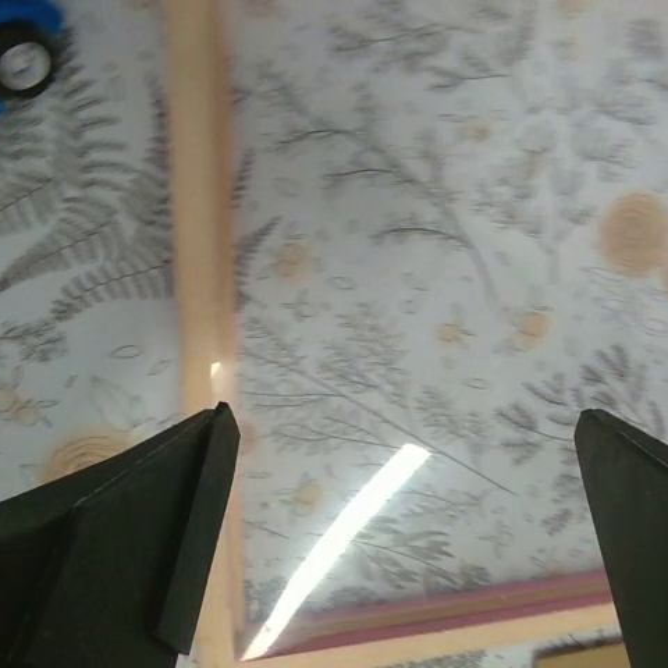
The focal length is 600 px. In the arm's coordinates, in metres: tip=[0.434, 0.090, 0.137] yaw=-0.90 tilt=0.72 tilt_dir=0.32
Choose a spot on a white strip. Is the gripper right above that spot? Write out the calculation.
White strip: pixel (409, 458)
Spot straight below the gripper: (331, 330)
Offset right in the image ≈ 0.036 m
Offset up in the image ≈ -0.064 m
Image right, in the arm's axes = (cos(yaw), sin(yaw)) = (cos(-0.90), sin(-0.90)) = (0.622, -0.783)
Image up, in the arm's axes = (-sin(yaw), cos(yaw)) = (0.783, 0.622)
Move = offset right × image right + offset up × image up = 0.036 × (0.622, -0.783) + (-0.064) × (0.783, 0.622) = (-0.028, -0.068) m
Target = tip + move = (0.434, 0.090) + (-0.028, -0.068) = (0.406, 0.022) m
Distance to move = √((-0.028)² + (-0.068)²) = 0.074 m
Lined up (within 0.02 m)? 0.074 ≥ 0.02, so no
